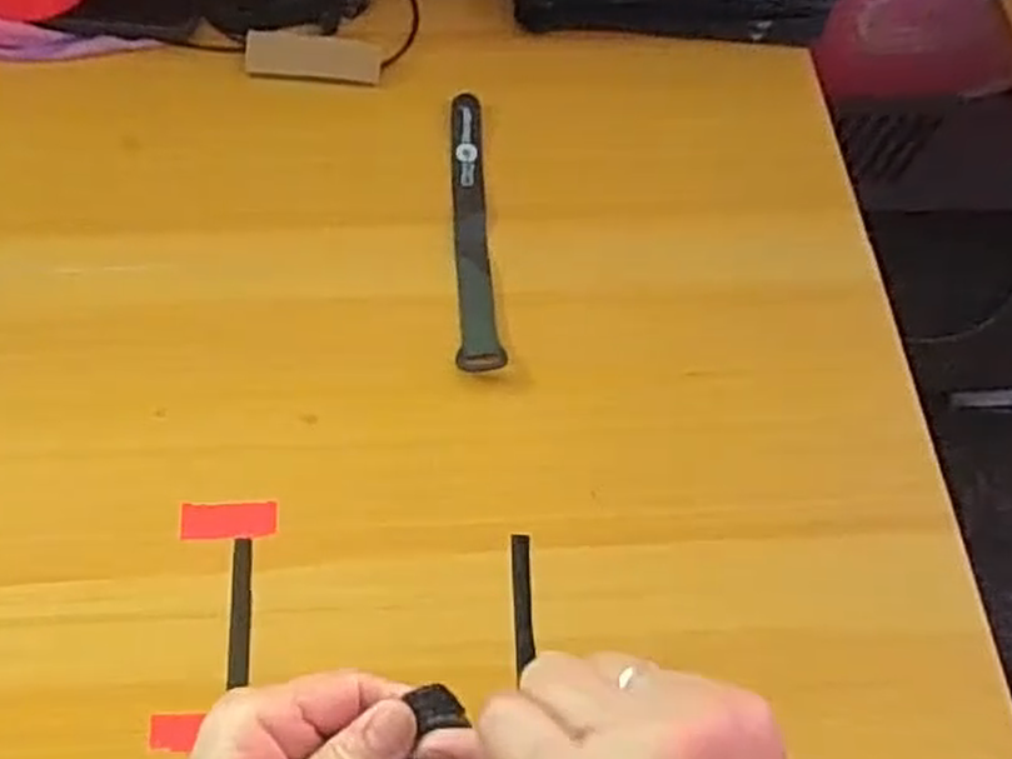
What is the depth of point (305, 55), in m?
0.601
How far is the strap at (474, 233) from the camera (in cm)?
55.4
